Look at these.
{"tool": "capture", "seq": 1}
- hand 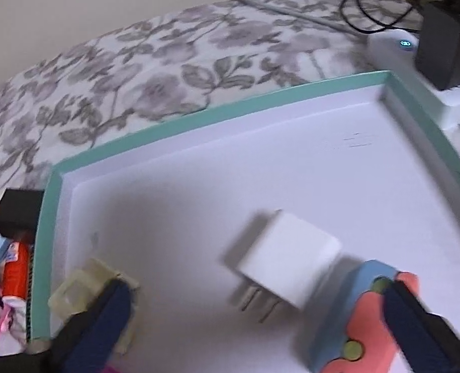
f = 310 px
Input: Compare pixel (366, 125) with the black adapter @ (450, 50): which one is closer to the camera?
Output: the black adapter @ (450, 50)
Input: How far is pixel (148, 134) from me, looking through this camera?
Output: 226 mm
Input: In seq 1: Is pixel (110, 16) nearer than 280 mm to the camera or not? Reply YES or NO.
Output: NO
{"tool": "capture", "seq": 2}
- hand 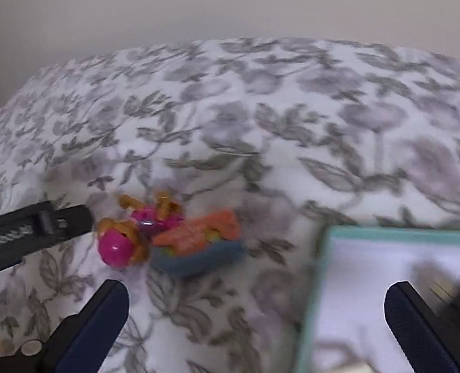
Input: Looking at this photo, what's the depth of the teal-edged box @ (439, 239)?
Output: 167 mm
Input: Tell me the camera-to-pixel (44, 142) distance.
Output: 428 mm
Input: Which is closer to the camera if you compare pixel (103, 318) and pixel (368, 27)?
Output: pixel (103, 318)
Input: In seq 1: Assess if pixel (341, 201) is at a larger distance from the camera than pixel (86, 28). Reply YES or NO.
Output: NO
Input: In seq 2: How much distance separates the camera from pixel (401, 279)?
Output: 179 mm
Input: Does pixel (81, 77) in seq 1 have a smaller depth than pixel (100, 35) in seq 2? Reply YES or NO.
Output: YES
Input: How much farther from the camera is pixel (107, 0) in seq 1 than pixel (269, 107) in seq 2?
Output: 74 mm
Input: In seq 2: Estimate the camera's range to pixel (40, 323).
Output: 232 mm
